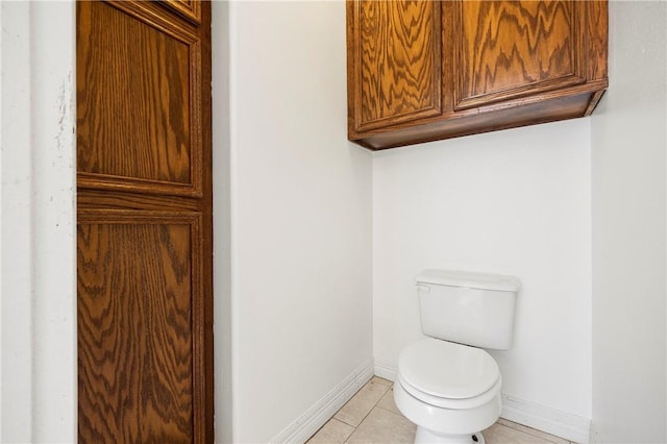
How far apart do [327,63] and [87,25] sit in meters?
0.97

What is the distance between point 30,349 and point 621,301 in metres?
1.32

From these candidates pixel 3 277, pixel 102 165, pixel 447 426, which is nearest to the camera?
pixel 3 277

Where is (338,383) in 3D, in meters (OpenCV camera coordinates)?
(0.02, 0.84, 1.58)

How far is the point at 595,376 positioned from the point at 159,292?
5.66 ft

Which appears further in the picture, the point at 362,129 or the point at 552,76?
the point at 362,129

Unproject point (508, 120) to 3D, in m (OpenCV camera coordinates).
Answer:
(0.80, -0.46, 1.37)

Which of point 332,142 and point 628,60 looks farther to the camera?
point 332,142

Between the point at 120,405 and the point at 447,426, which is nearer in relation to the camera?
the point at 120,405

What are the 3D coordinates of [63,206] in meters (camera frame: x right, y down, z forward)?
(-0.30, -0.02, 0.33)

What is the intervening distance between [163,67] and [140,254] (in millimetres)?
594

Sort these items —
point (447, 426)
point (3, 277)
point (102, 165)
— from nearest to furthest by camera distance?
point (3, 277)
point (102, 165)
point (447, 426)

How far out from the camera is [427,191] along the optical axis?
67.3 inches

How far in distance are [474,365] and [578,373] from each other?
58 cm

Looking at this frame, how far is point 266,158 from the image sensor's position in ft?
3.84

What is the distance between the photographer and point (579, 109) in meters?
1.25

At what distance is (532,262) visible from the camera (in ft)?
4.75

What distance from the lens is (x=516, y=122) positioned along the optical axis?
1407 millimetres

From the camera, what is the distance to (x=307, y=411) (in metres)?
1.37

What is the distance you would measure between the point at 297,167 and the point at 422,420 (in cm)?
109

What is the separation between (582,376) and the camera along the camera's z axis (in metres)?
1.35

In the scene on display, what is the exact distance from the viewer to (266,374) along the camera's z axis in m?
1.17

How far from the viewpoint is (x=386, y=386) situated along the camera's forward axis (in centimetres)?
177
